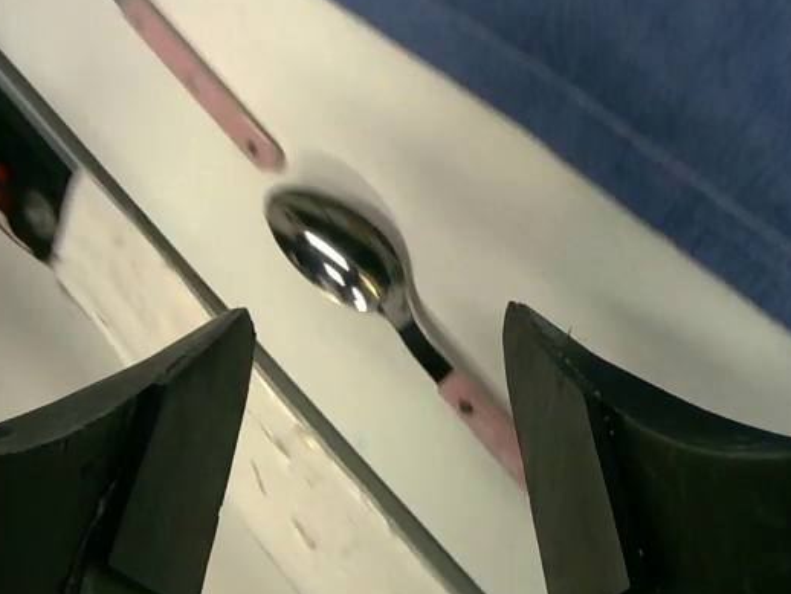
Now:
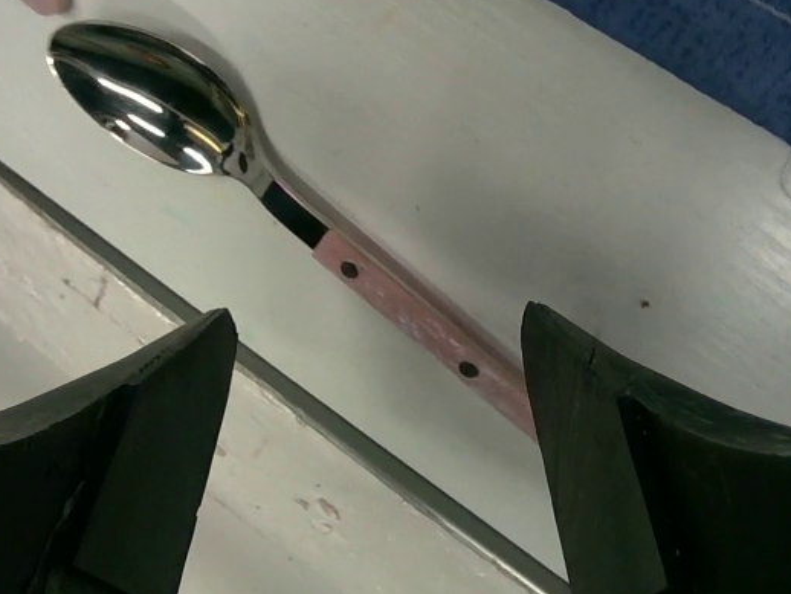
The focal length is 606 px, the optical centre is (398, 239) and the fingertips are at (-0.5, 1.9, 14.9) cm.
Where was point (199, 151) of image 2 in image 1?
[362, 294]
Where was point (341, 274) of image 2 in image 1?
[458, 409]
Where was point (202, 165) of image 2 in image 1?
[361, 304]
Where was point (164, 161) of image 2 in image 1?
[334, 297]
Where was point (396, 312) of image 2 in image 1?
[499, 450]
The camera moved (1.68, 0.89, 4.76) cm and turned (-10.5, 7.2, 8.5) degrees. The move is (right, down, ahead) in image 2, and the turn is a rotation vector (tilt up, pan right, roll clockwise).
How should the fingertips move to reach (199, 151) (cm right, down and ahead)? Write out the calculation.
Match in image 1: (362, 294)
Lens distortion: small
Corrected for the turn = (362, 294) rotated by (10.5, -7.2, -8.5) degrees = (285, 193)
Shift in x = 285 - 199 = 86 px
Pixels from centre = 285 - 398 = -113 px
Depth = (focal length · move right - pixels from centre · move ahead) / shift = (606 · 1.68 - (-113) · 4.76) / 86 = (1018.08 - (-537.88)) / 86 = 1555.96 / 86 = 18.1 cm
Right of the camera = (x - centre x) · depth / focal length = (199 - 398) · 18.1 / 606 = -5.9 cm
Down from the camera = (y - centre y) · depth / focal length = (151 - 239) · 18.1 / 606 = -2.6 cm
From the fingertips = (right, down, depth) - fingertips = (-5.9, -2.6, 18.1) - (-0.5, 1.9, 14.9) = (-5.4, -4.5, 3.2) cm
Would closing now pinch that exact spot? no
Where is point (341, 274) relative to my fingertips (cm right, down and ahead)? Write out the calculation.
Match in image 1: (458, 409)
Lens distortion: small
Corrected for the turn = (458, 409) rotated by (10.5, -7.2, -8.5) degrees = (396, 289)
Shift in x = 396 - 341 = 55 px
Pixels from centre = 396 - 398 = -2 px
Depth = (focal length · move right - pixels from centre · move ahead) / shift = (606 · 1.68 - (-2) · 4.76) / 55 = (1018.08 - (-9.52)) / 55 = 1027.6 / 55 = 18.7 cm
Right of the camera = (x - centre x) · depth / focal length = (341 - 398) · 18.7 / 606 = -1.8 cm
Down from the camera = (y - centre y) · depth / focal length = (274 - 239) · 18.7 / 606 = 1.1 cm
From the fingertips = (right, down, depth) - fingertips = (-1.8, 1.1, 18.7) - (-0.5, 1.9, 14.9) = (-1.3, -0.8, 3.8) cm
Would closing now pinch that exact spot? no
